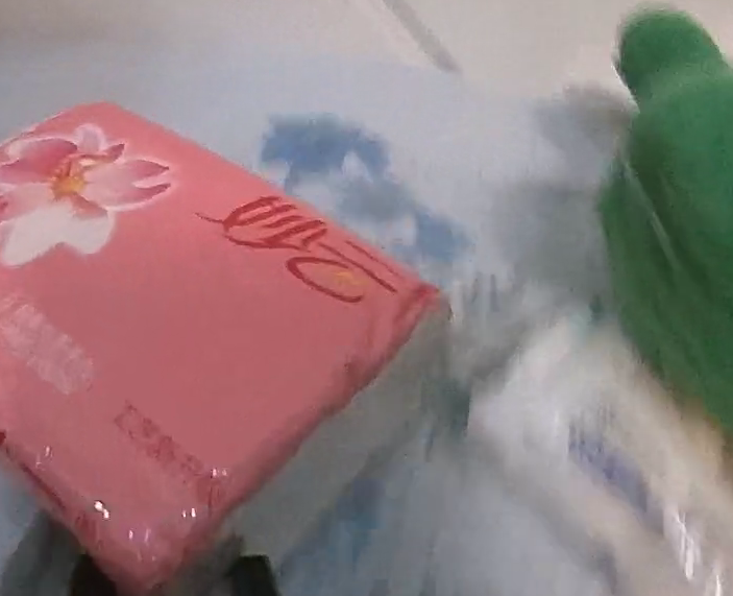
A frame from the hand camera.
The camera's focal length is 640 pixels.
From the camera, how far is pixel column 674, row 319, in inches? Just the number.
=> 5.8
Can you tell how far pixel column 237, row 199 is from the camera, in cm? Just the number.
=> 12.5
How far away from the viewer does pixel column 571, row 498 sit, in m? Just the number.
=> 0.146
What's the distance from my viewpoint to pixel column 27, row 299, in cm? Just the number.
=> 10.1
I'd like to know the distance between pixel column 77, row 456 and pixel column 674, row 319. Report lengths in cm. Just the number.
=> 13.5
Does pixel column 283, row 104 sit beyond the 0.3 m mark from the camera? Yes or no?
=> no
